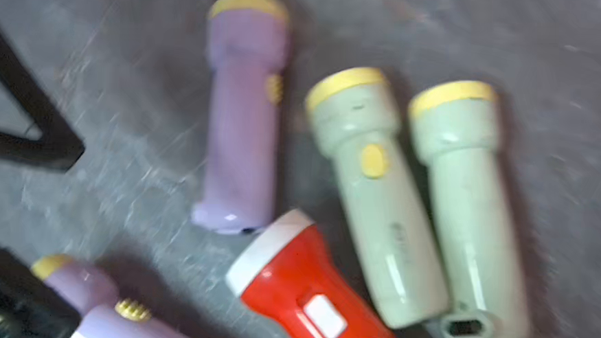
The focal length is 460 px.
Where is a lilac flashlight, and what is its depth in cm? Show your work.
Position in the image: (250, 18)
Endpoints: (210, 110), (278, 116)
Size in pixels = sqrt((278 - 210)^2 + (116 - 110)^2) = 68 px
Physical size: about 3.6 cm
Distance = focal length * physical size / size in pixels = 460 * 3.6 / 68 = 24.4 cm
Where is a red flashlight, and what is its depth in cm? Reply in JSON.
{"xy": [286, 281], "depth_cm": 20.4}
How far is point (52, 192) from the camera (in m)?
0.264
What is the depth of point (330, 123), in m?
0.236
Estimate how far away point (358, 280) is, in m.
0.245
